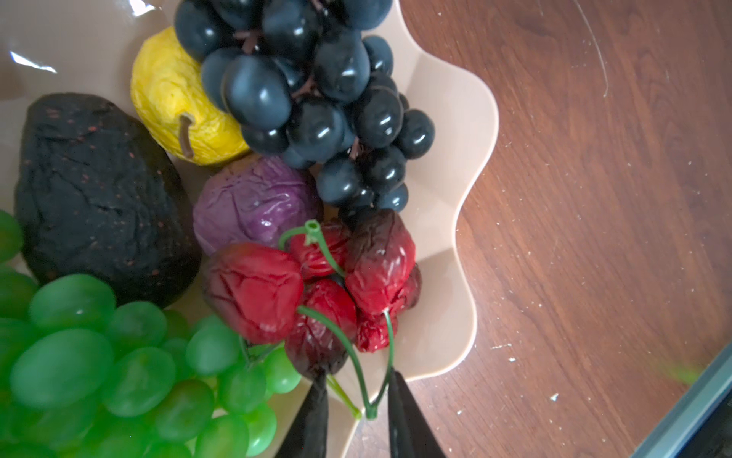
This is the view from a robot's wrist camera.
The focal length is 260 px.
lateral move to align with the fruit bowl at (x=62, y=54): left: 13 centimeters
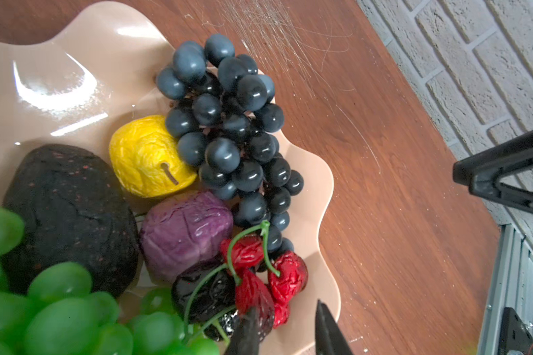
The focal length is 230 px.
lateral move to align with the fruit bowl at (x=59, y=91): left: 14 centimeters
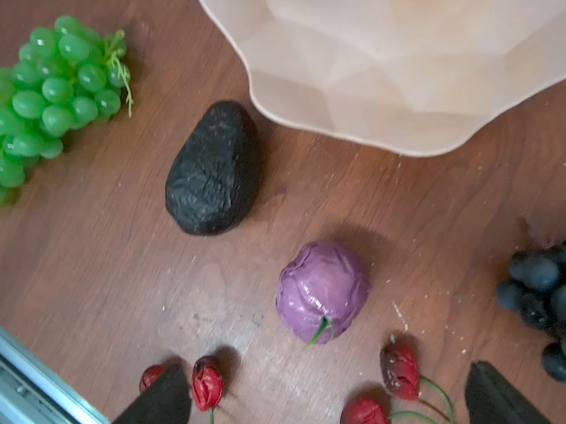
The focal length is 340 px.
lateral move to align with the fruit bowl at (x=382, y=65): right: 4 centimeters
